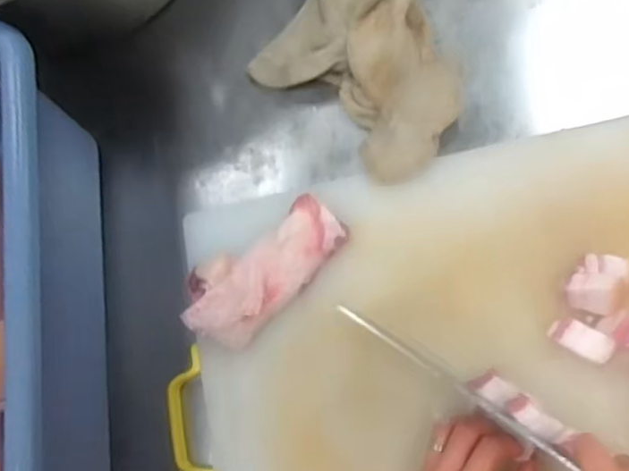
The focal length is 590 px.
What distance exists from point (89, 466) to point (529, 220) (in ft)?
1.250

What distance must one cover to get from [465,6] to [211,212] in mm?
292

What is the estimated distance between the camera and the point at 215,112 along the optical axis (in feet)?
1.903

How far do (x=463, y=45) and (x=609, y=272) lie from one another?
24.2cm

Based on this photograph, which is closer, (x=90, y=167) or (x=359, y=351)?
(x=359, y=351)

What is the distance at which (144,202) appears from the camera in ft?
1.905

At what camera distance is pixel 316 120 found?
21.74 inches

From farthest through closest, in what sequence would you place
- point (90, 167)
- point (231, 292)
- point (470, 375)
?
point (90, 167) > point (231, 292) > point (470, 375)

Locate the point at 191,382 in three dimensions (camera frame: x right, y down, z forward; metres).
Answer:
(-0.102, 0.125, 0.506)

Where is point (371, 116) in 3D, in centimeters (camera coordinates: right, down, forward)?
(5.2, -10.2, 52.6)

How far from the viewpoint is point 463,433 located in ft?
1.244

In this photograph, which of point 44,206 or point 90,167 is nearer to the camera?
point 44,206

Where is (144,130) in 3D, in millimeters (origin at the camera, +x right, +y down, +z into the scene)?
(-155, -96, 599)

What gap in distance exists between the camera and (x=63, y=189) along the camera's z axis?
500mm

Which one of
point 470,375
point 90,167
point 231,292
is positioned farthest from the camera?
point 90,167

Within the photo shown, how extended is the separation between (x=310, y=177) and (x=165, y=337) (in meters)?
0.198

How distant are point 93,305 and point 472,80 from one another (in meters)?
0.371

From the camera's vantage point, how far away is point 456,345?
43.9 centimetres

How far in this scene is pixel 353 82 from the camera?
1.736 ft

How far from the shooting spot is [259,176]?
549 millimetres

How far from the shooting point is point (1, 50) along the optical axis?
46.0 centimetres

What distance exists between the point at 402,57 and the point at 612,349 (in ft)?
0.931

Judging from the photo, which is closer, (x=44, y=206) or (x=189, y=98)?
(x=44, y=206)
